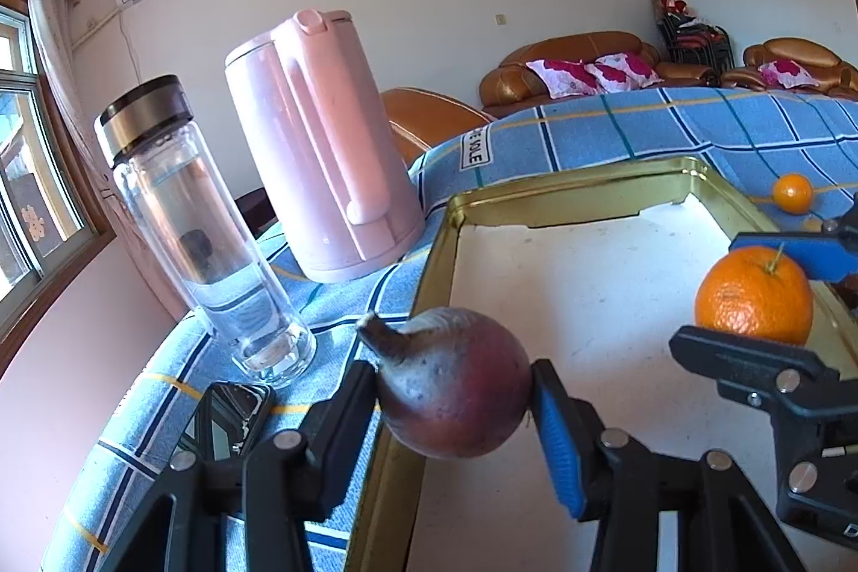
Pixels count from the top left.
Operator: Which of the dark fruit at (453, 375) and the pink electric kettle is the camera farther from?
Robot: pink electric kettle
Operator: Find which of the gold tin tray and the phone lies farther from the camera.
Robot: gold tin tray
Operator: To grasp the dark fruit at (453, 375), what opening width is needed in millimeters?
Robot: 45
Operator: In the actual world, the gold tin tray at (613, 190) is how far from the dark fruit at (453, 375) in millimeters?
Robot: 218
